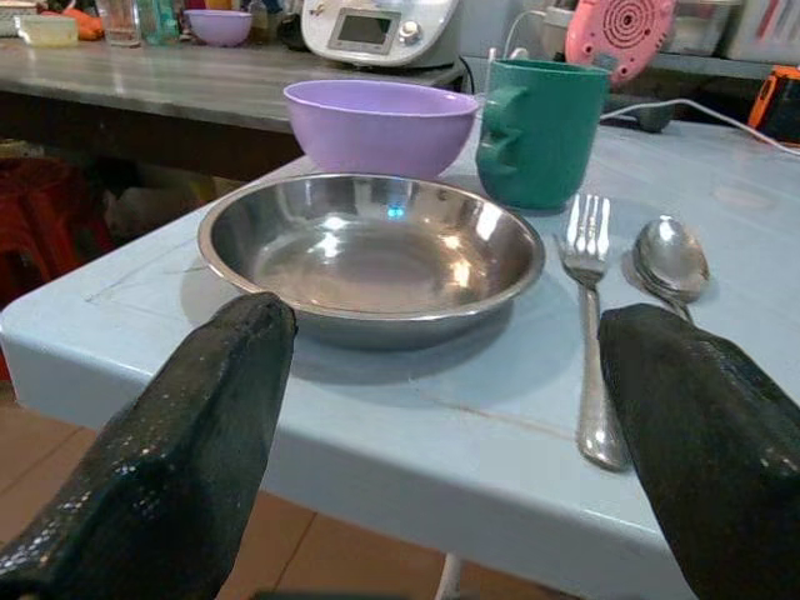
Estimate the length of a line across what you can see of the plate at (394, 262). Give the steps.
Physical span ≈ 13.8 cm
Edge pixels: (200, 253), (543, 270)
Span in the image = √((543 - 200)² + (270 - 253)²) = 343 px
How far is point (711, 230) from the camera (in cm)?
35.4
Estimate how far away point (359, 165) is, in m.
0.34
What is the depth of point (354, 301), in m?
0.24
